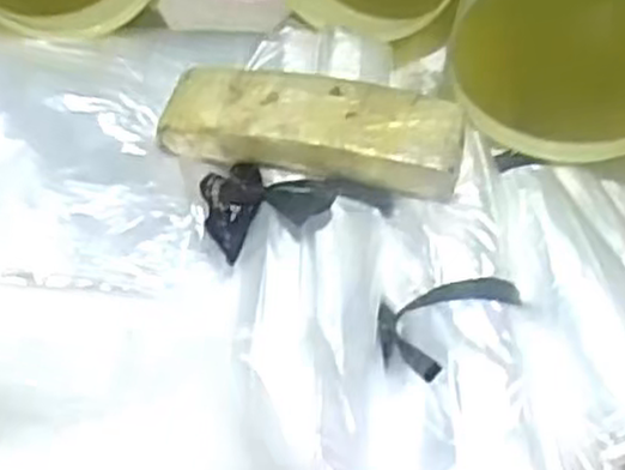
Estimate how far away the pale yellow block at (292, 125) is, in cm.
51.5
